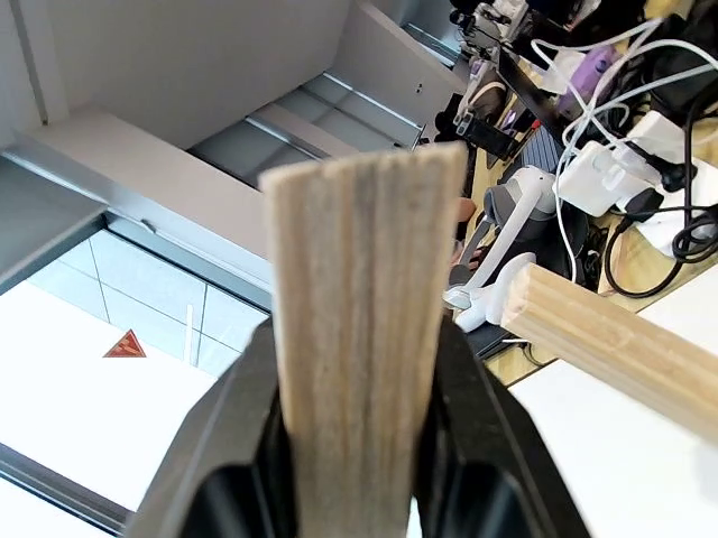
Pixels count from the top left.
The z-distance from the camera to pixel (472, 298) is 0.635 m.
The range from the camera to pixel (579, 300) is 0.161 m.
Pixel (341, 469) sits 0.067 m from the camera.
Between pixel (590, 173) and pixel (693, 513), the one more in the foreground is pixel (693, 513).
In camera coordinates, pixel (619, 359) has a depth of 0.150 m.
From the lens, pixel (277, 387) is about 0.065 m away.
